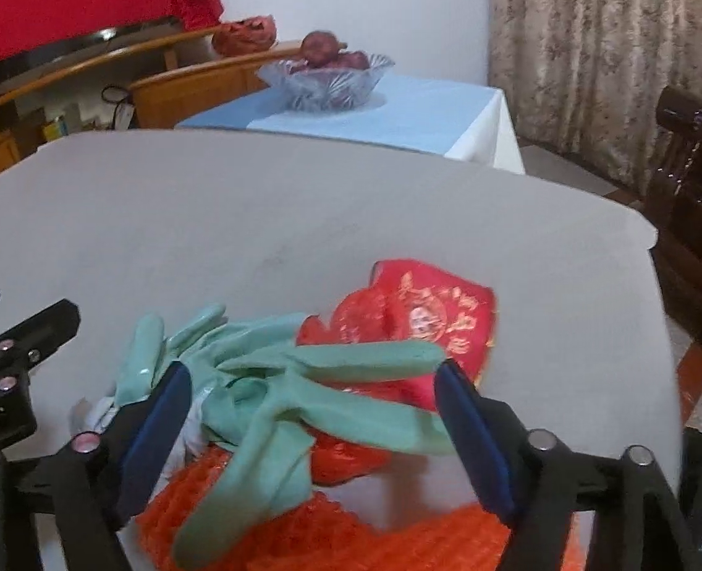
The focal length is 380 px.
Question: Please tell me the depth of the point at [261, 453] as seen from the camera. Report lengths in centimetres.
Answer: 12.1

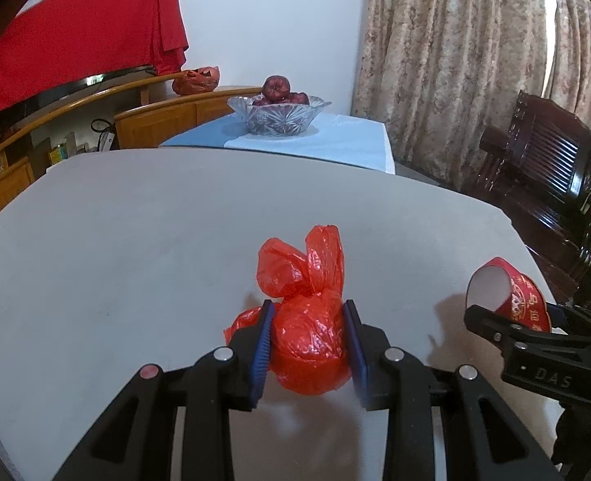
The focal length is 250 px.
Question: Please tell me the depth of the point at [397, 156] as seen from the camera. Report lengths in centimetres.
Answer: 206.3

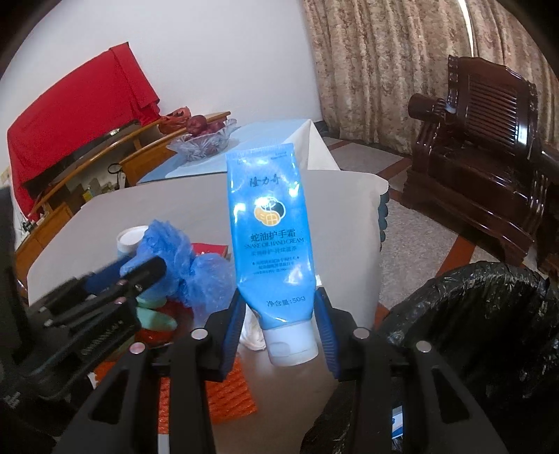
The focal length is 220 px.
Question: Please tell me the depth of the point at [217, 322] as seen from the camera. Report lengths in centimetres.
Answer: 8.4

